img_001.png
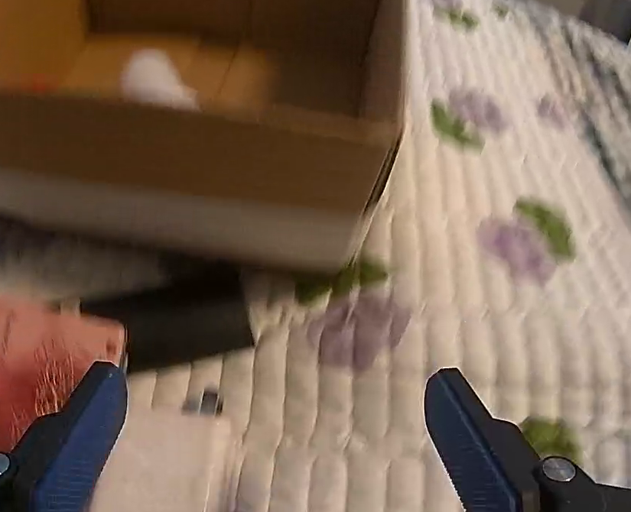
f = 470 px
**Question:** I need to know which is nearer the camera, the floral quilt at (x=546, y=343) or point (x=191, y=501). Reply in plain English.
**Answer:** Point (x=191, y=501) is the nearer one.

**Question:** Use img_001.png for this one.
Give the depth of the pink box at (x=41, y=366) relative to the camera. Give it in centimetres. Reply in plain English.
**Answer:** Roughly 16.7 centimetres.

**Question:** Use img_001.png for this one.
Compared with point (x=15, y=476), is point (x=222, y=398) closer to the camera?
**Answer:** No

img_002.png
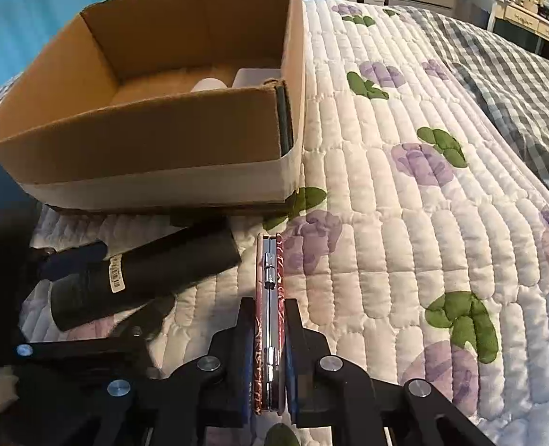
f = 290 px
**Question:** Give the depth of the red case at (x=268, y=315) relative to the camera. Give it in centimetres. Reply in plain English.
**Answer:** It's 9.7 centimetres away.

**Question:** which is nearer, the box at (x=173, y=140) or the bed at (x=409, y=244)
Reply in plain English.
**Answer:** The box sits closer.

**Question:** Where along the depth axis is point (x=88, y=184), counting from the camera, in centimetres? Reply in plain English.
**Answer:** Somewhere near 15.0 centimetres.

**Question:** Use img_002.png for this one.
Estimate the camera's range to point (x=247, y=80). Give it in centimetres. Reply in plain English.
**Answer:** Looks like 21.1 centimetres.

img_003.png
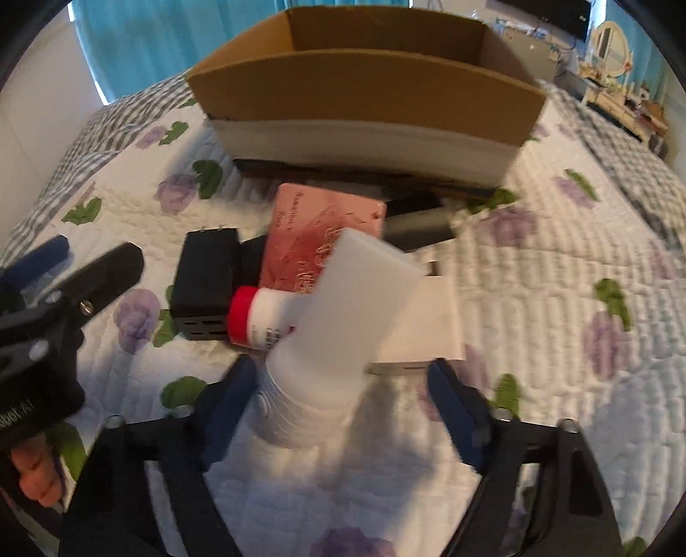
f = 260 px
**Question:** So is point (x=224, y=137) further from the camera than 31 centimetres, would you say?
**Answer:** No

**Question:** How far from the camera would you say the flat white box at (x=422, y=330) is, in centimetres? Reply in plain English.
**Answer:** Depth: 12.9 centimetres.

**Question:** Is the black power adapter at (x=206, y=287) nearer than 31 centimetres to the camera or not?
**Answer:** Yes

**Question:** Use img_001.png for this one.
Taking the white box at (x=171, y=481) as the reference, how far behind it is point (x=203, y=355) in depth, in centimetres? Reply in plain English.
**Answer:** Estimated 4.9 centimetres.

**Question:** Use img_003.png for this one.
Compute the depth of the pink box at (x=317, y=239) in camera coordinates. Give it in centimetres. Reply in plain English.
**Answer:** I'd say 15.3 centimetres.

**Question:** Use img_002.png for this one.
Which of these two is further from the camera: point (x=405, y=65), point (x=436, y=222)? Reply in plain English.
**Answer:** Looks like point (x=405, y=65).

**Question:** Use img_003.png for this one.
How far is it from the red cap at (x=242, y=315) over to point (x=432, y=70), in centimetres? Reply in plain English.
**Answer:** It's about 15.6 centimetres.

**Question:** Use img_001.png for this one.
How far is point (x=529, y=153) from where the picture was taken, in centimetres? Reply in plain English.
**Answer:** It's about 28.4 centimetres away.

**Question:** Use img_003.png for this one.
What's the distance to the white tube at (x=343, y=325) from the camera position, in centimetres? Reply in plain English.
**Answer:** It's about 8.5 centimetres away.

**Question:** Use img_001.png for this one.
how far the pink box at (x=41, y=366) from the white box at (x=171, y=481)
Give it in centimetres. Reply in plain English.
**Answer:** The distance is about 7.2 centimetres.

